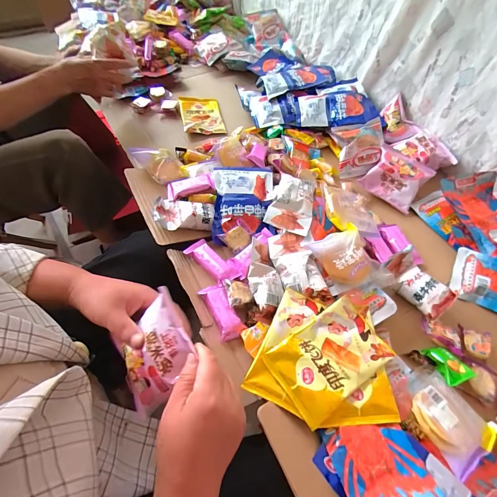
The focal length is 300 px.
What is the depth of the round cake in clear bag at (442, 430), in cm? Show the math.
Opposite edges: (411, 372), (478, 462)
Actual size ≈ 14.7 cm
Size in the image = sqrt((478 - 411)^2 + (462 - 372)^2) = 112 px
Distance = focal length * actual size / size in the image = 300 * 14.7 / 112 = 39.4 cm
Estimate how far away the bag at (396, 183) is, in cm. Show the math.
Opposite edges: (383, 145), (434, 176)
Actual size ≈ 12.5 cm
Size in the image = sqrt((434 - 383)^2 + (176 - 145)^2) = 60 px
Distance = focal length * actual size / size in the image = 300 * 12.5 / 60 = 62.5 cm
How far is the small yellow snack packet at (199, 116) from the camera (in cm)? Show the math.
Opposite edges: (178, 97), (227, 133)
Actual size ≈ 15.7 cm
Size in the image = sqrt((227 - 178)^2 + (133 - 97)^2) = 61 px
Distance = focal length * actual size / size in the image = 300 * 15.7 / 61 = 77.2 cm
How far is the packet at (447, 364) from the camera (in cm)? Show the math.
Opposite edges: (420, 352), (475, 375)
Actual size ≈ 8.6 cm
Size in the image = sqrt((475 - 420)^2 + (375 - 352)^2) = 60 px
Distance = focal length * actual size / size in the image = 300 * 8.6 / 60 = 43.0 cm
